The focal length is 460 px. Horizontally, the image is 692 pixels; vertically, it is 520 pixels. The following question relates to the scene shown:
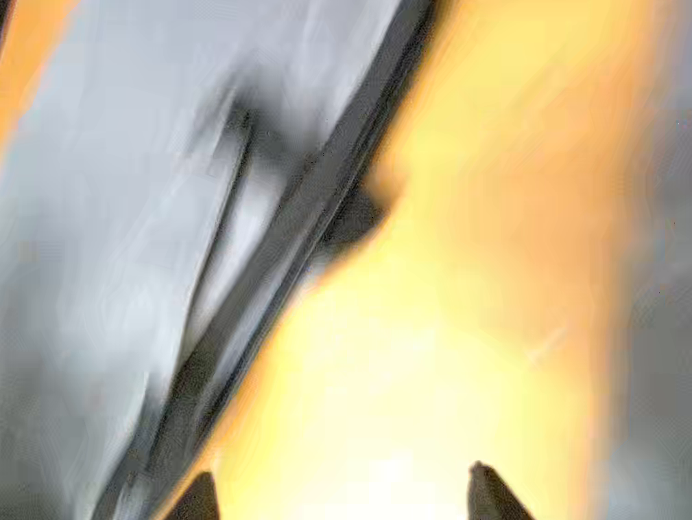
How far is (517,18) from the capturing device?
20.4 centimetres

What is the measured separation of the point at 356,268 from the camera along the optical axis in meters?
0.221

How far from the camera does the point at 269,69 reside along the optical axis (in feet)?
0.766

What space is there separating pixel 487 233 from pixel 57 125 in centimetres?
29.1

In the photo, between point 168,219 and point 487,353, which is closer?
point 487,353

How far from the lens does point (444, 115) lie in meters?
0.213

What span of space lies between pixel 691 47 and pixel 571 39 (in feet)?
0.135

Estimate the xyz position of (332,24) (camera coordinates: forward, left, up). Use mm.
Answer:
(227, 7, 111)

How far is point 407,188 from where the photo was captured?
0.706ft

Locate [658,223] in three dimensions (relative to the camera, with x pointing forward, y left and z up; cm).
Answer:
(16.5, -10.8, 1.2)

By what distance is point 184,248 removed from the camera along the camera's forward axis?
9.33 inches

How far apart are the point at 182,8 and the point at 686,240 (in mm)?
272

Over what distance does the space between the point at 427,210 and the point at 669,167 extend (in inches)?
3.47

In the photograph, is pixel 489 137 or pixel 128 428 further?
pixel 128 428

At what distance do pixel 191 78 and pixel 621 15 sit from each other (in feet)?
0.683

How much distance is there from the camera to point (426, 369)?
0.652 ft

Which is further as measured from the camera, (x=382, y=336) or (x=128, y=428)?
(x=128, y=428)

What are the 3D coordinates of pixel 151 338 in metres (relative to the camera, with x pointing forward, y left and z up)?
(0.241, 0.103, -0.038)

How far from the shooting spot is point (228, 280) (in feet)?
0.751

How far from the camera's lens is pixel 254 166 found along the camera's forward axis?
0.750ft

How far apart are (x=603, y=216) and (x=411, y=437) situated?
11.0 cm
